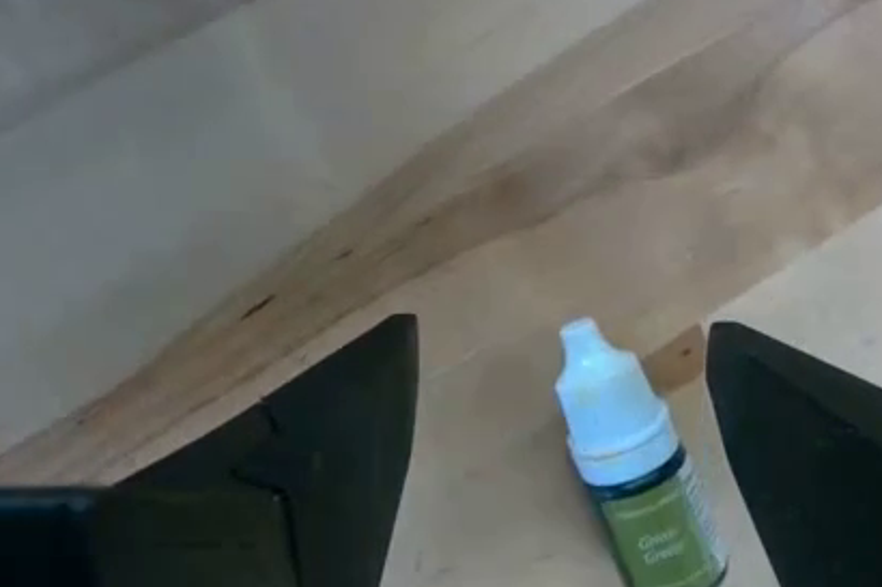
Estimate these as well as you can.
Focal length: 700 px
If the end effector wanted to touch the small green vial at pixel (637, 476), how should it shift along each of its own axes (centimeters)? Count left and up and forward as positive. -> -1.1, -2.1, -0.5
